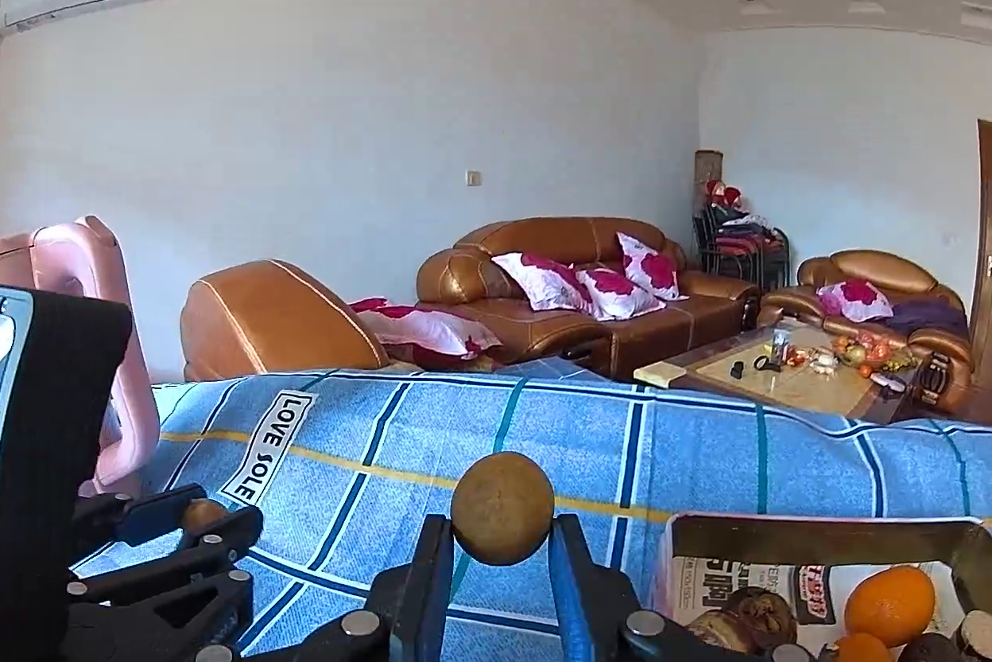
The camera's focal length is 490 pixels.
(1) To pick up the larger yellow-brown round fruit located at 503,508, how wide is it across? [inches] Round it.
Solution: That'd be about 1 in.
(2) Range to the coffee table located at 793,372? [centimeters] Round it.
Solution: The coffee table located at 793,372 sits about 143 cm away.
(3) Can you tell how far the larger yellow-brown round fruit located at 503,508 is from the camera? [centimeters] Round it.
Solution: 11 cm or so.
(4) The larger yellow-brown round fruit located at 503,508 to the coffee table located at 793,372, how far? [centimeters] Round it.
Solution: ~166 cm
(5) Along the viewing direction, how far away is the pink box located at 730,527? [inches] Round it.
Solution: Looks like 8 in.
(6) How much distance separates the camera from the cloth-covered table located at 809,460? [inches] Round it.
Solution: Estimated at 10 in.
